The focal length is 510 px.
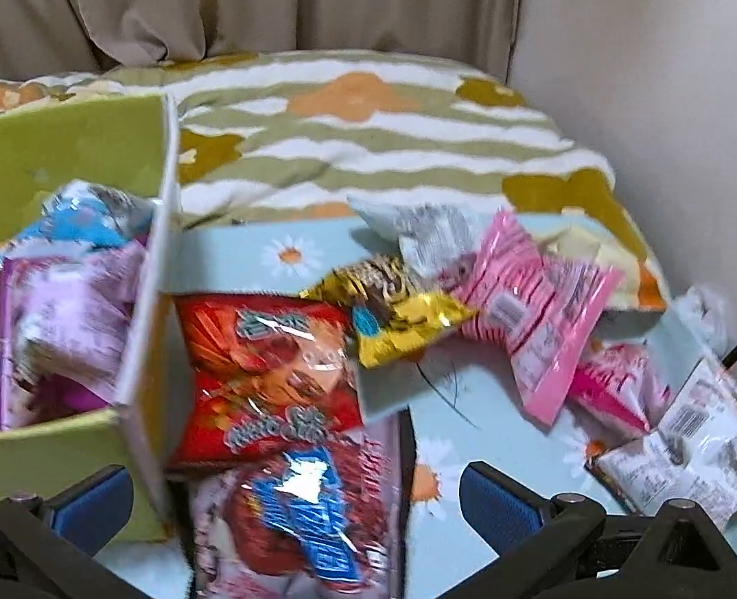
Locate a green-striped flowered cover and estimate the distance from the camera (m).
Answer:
[373,130], 0.951 m

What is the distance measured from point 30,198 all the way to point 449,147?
29.78 inches

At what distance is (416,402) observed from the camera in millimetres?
323

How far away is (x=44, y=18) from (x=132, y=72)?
394 millimetres

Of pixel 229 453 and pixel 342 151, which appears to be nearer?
pixel 229 453

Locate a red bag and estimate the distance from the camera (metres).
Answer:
(263, 377), 0.264 metres

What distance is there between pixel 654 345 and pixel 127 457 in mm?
396

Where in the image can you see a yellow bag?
(394, 315)

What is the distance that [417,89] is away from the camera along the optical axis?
110.2 cm

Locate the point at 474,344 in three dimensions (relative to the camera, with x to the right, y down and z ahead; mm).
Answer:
(78, 31, 366)

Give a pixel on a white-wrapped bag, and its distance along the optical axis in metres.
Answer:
[703, 453], 0.245 metres

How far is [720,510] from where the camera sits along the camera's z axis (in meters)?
0.23

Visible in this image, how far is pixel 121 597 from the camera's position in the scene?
56 millimetres

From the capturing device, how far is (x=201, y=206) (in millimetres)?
725

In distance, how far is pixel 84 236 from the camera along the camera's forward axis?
30.2 centimetres

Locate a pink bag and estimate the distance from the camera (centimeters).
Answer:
(538, 302), 31.1 centimeters

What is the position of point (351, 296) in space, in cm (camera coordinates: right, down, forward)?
(-1.0, -0.2, 32.0)

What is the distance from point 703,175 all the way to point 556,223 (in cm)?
61.4

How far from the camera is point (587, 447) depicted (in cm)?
31.4

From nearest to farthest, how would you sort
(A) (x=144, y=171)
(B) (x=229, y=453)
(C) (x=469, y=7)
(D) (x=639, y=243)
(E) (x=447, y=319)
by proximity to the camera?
(B) (x=229, y=453)
(E) (x=447, y=319)
(A) (x=144, y=171)
(D) (x=639, y=243)
(C) (x=469, y=7)

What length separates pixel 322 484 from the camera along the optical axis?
20.1 centimetres

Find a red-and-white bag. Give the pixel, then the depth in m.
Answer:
(298, 528), 0.184 m

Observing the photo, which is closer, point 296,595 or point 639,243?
point 296,595
